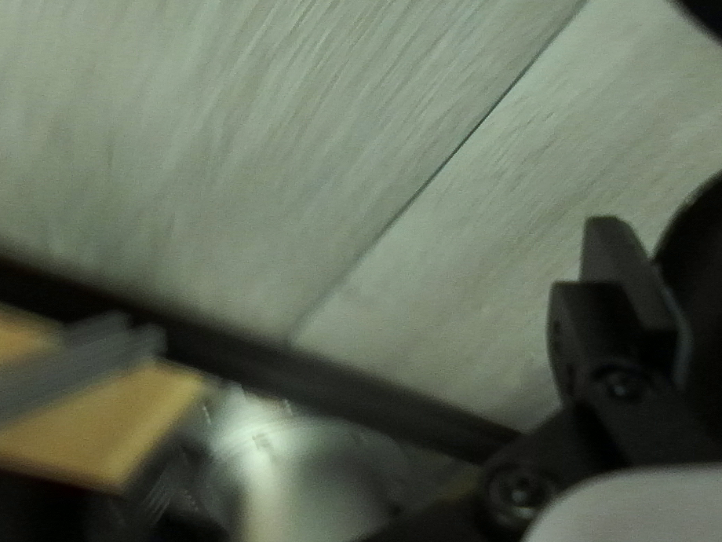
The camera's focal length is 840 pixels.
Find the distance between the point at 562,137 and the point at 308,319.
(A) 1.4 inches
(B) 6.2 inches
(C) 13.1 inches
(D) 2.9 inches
(B)
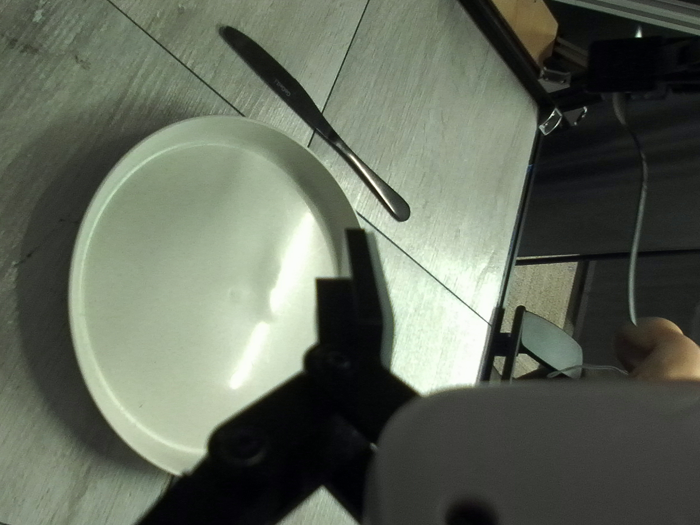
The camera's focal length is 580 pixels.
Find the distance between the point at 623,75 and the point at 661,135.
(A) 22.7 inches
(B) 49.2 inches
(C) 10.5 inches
(B)
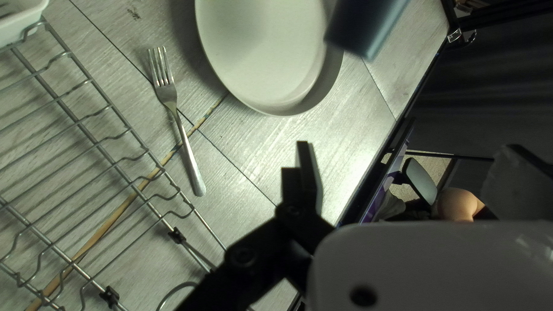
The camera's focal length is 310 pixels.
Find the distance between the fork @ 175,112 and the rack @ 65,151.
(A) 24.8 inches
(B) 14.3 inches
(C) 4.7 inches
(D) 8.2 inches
(C)
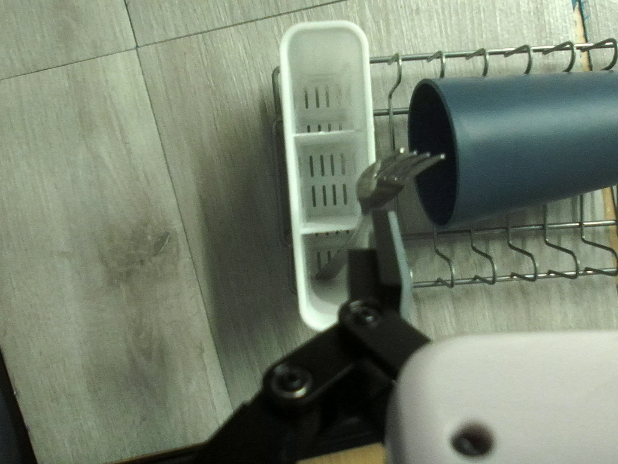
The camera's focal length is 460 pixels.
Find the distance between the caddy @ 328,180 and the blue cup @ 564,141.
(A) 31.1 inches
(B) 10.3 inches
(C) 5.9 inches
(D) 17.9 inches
(C)
